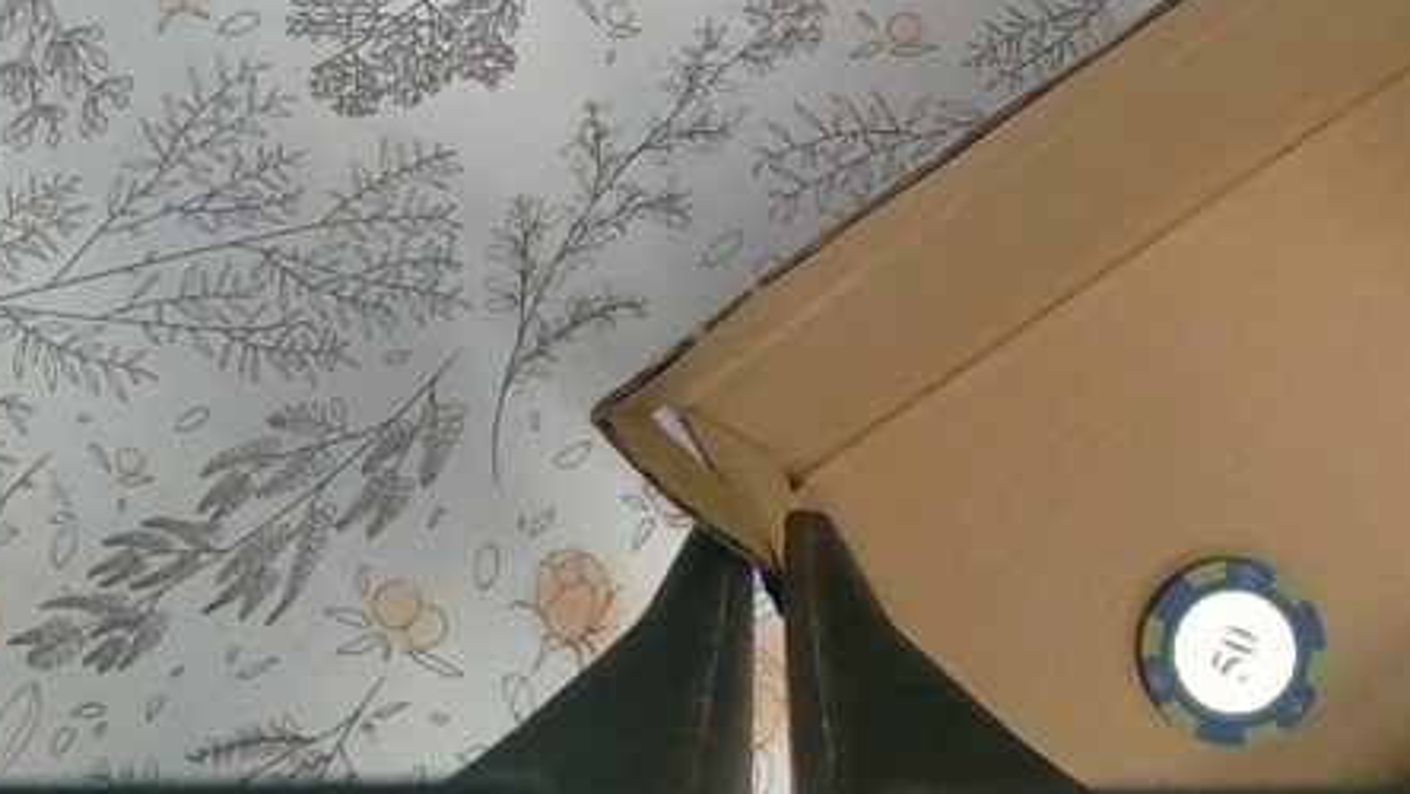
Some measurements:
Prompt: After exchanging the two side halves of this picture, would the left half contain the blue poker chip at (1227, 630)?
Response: yes

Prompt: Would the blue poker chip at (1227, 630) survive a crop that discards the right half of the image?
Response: no

